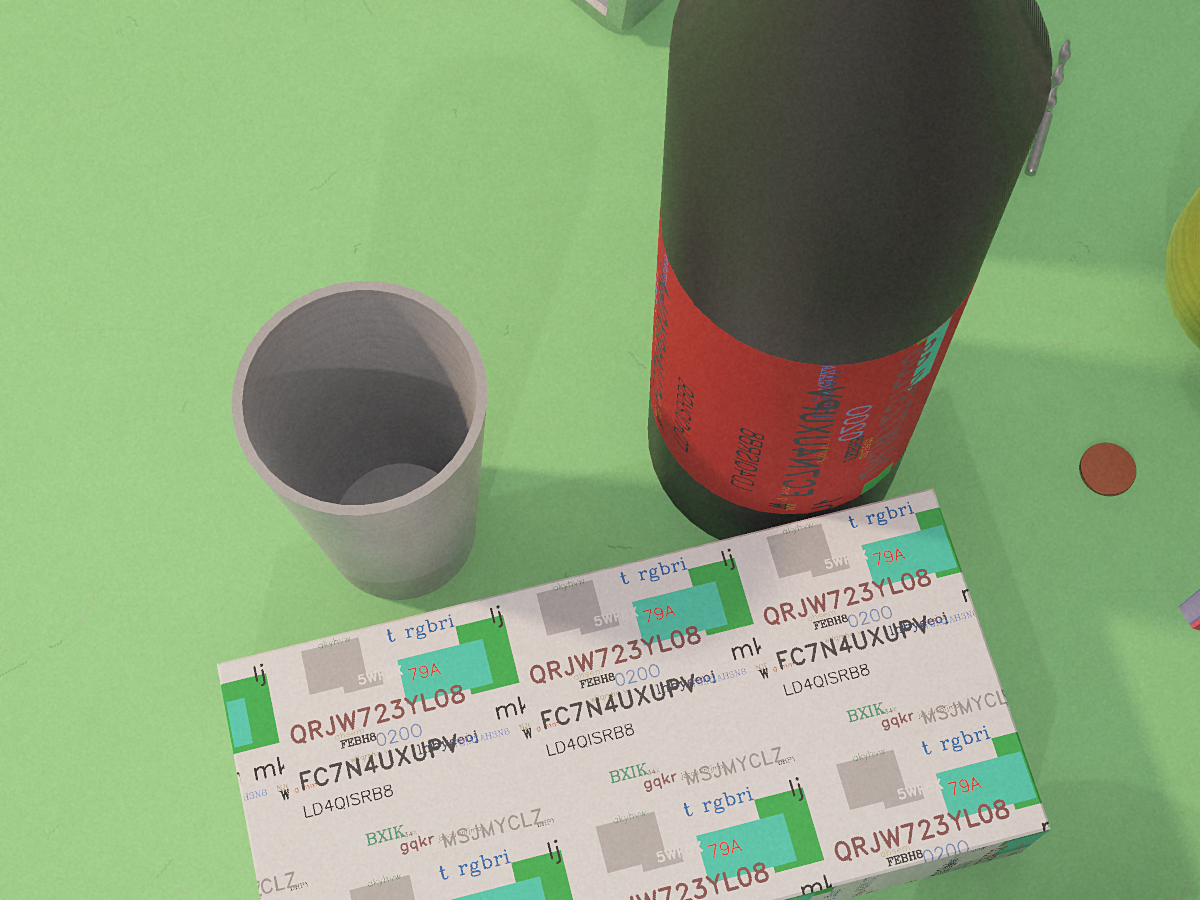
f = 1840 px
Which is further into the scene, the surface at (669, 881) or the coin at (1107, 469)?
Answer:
coin at (1107, 469)
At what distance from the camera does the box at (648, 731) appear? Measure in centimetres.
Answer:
55.7
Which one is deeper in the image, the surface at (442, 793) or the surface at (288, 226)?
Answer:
surface at (288, 226)
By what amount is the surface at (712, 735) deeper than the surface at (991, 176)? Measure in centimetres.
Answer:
14.6
